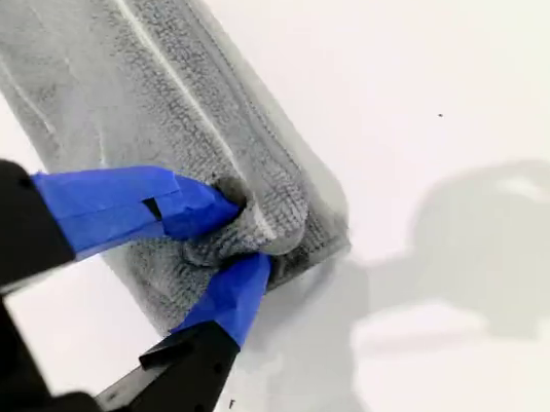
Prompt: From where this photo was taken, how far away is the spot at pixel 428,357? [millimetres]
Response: 160 millimetres

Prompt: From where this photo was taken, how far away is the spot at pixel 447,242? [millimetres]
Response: 152 millimetres

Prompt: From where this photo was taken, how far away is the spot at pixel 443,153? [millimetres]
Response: 149 millimetres

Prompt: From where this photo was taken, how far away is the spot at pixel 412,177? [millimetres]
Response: 154 millimetres

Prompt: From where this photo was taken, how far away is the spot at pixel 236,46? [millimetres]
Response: 165 millimetres

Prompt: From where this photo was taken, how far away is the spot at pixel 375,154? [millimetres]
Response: 156 millimetres

